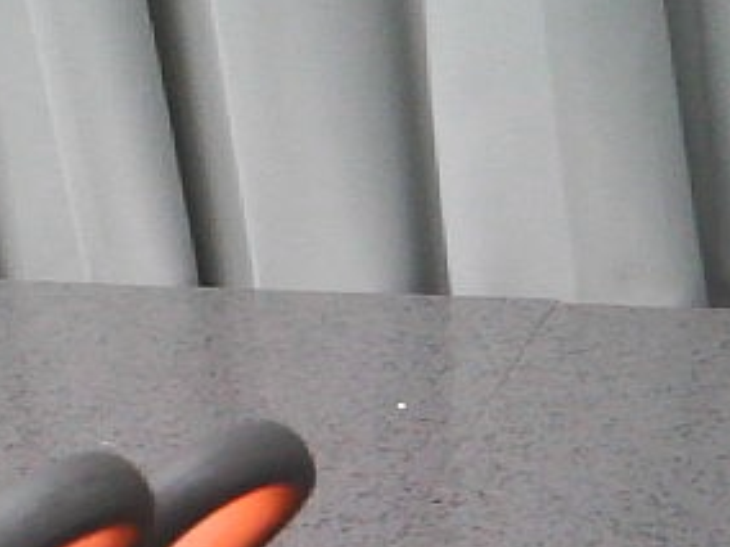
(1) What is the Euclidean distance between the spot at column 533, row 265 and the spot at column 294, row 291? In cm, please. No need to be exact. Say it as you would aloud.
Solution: fourteen centimetres
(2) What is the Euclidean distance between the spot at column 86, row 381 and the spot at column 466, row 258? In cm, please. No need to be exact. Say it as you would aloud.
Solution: twenty-one centimetres
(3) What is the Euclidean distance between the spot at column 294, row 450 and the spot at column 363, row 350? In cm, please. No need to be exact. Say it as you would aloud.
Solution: forty-four centimetres
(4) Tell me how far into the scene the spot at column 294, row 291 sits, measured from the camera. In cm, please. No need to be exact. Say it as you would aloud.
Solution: seventy-two centimetres
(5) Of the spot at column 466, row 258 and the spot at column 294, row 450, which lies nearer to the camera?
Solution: the spot at column 294, row 450
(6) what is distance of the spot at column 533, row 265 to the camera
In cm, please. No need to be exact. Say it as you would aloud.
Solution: sixty-seven centimetres
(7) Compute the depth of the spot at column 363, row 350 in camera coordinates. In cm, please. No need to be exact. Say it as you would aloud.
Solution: sixty-two centimetres
